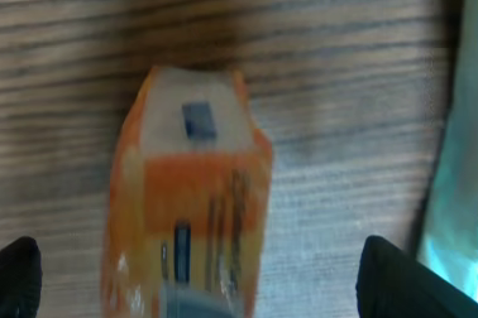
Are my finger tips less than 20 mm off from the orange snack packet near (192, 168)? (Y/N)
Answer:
N
